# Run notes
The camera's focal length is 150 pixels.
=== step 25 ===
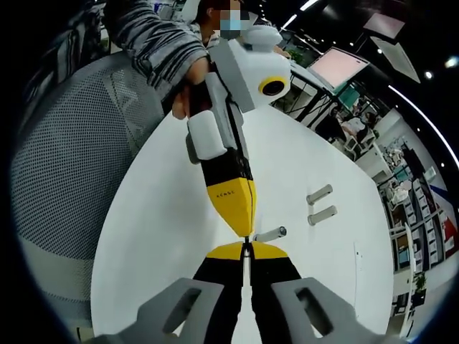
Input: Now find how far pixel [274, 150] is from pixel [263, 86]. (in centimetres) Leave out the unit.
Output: 25
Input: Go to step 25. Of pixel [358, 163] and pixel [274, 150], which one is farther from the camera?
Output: pixel [358, 163]
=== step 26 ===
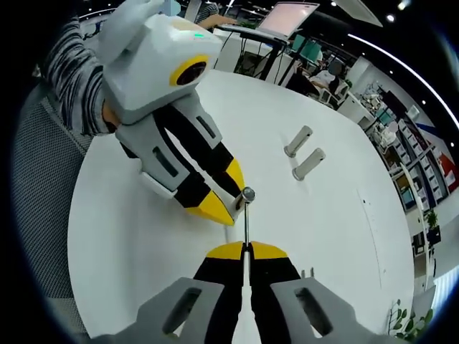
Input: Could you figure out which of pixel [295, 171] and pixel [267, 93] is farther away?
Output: pixel [267, 93]
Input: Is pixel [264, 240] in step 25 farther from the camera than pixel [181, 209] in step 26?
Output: Yep.
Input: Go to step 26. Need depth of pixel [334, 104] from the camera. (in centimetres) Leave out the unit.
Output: 263
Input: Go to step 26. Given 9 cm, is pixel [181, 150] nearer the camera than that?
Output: Nope.
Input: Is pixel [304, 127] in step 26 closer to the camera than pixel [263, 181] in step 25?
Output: Yep.
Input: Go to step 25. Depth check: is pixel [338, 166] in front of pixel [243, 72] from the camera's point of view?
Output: Nope.
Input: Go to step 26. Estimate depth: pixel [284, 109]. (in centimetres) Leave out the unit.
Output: 38
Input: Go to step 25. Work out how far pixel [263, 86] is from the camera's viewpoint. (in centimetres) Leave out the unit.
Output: 12
